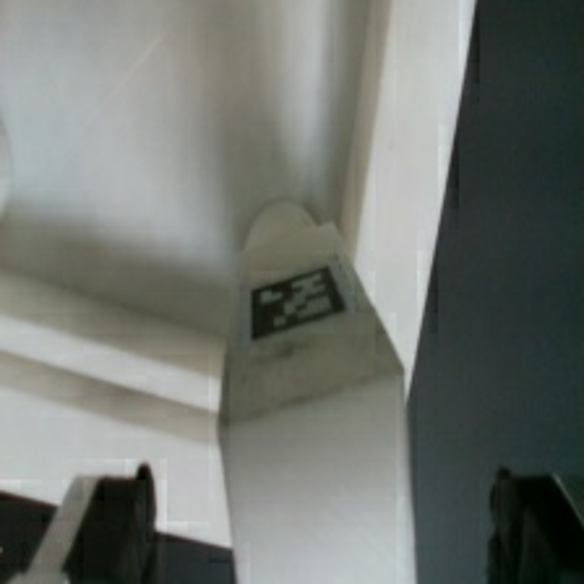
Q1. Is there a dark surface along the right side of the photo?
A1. Yes, there is.

Q2. Find the depth of the leg at column 308, row 366. Reply in plain English.
A2. Roughly 7.8 centimeters.

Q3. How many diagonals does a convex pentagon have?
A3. A convex pentagon has five diagonals.

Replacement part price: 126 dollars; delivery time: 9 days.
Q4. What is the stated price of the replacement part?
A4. 126 dollars.

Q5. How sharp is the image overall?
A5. Somewhat blurry and low in detail.

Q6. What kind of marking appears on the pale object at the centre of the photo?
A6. A black-and-white square fiducial marker.

